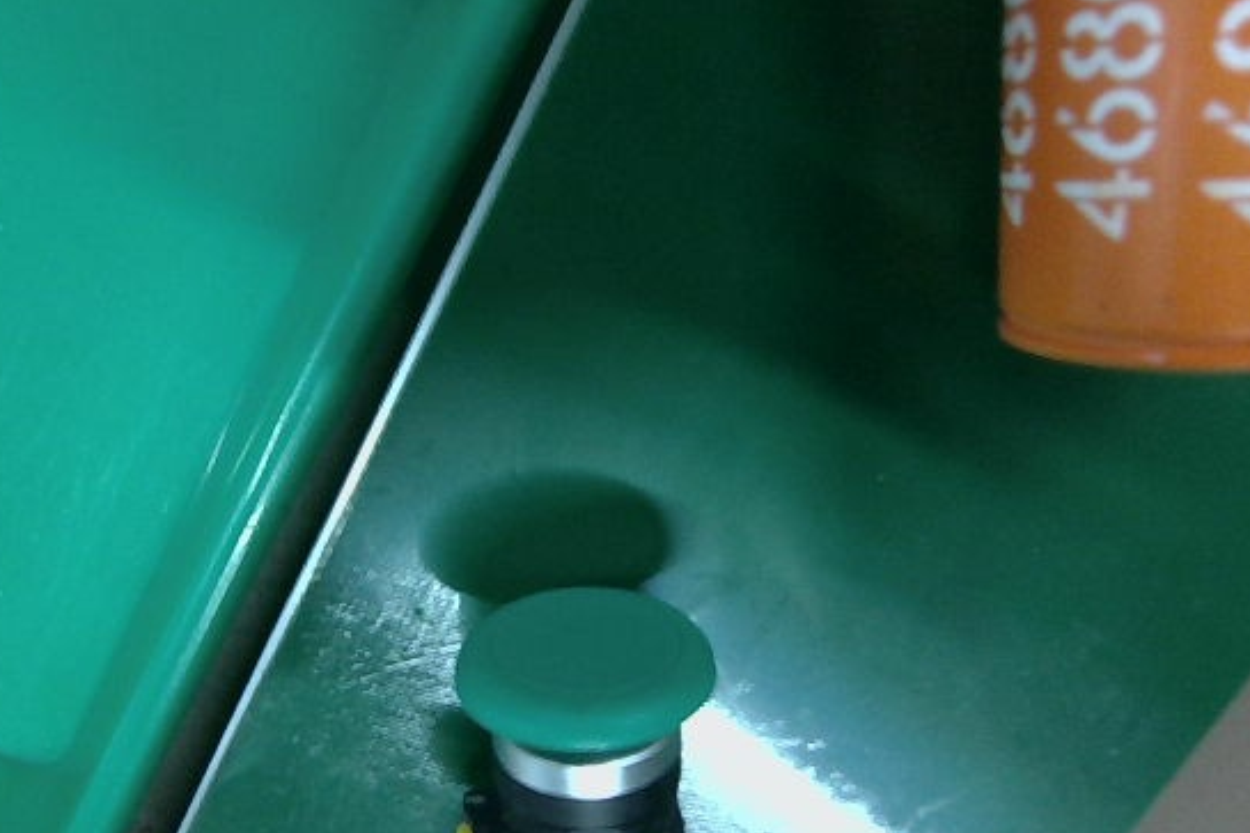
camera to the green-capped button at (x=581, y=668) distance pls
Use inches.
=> 6.0in
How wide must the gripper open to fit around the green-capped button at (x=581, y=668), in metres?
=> 0.037m
